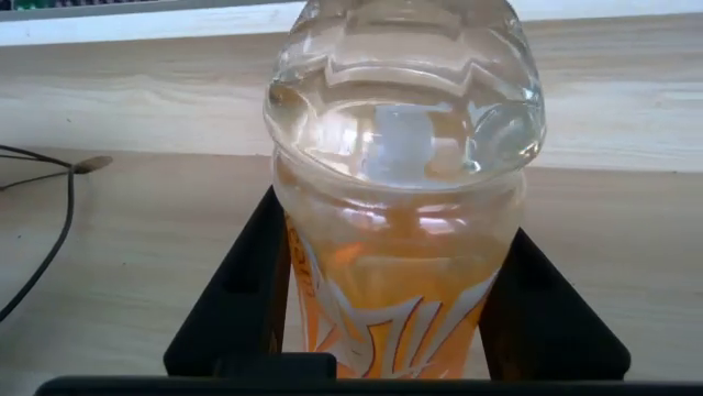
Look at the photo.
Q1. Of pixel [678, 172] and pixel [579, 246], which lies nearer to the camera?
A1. pixel [579, 246]

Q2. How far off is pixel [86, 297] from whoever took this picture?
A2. 24.7 centimeters

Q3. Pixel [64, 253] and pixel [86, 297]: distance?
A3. 7.1 centimeters

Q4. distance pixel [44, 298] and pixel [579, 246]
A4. 37.0 centimeters

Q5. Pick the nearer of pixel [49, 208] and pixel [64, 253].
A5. pixel [64, 253]

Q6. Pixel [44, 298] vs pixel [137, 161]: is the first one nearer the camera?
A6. yes

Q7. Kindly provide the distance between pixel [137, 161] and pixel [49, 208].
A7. 9.9 centimeters

